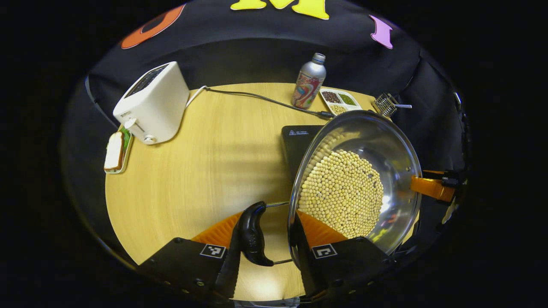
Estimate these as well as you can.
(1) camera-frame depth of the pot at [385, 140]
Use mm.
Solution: about 176 millimeters
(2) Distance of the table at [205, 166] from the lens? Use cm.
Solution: about 26.0 centimeters
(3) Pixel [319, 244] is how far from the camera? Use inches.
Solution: about 2.9 inches
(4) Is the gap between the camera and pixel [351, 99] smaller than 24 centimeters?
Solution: no
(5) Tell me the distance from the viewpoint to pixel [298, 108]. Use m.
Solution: about 0.345 meters
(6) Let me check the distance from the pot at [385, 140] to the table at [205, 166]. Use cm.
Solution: about 34.8 centimeters
